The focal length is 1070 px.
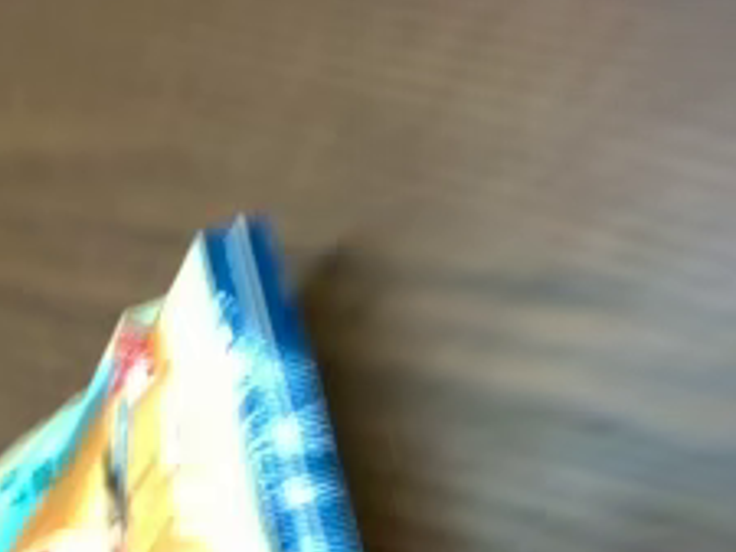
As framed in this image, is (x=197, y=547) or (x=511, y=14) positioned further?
(x=511, y=14)

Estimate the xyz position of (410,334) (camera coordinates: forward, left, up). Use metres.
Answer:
(0.238, -0.008, -0.013)

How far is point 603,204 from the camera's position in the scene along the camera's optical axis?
22.6 cm

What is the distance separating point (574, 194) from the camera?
22.9 cm

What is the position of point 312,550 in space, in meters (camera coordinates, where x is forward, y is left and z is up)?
(0.188, 0.010, -0.049)

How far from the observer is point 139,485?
0.197 m

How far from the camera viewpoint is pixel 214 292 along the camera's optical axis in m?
0.196

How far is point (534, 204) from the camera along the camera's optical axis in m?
0.231

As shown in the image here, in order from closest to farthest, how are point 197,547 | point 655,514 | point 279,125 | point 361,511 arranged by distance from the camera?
point 197,547 < point 655,514 < point 361,511 < point 279,125

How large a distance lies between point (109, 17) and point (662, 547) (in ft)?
0.604

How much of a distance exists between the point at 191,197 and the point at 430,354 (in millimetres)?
72

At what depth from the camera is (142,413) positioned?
20.0cm

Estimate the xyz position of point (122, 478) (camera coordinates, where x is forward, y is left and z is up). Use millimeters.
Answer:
(200, 47, -39)

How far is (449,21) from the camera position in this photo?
0.800 feet

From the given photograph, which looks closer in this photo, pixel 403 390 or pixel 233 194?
pixel 403 390

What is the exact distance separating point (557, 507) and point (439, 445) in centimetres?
2.7

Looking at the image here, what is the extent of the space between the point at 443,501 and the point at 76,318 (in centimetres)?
10.7

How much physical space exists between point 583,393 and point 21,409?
14.5 cm

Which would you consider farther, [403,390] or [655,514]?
[403,390]

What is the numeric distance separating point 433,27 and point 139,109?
77mm

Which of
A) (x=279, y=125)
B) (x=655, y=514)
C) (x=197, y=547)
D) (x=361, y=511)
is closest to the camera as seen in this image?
(x=197, y=547)

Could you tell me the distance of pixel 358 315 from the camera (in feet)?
0.795

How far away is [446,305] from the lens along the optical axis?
23.5cm
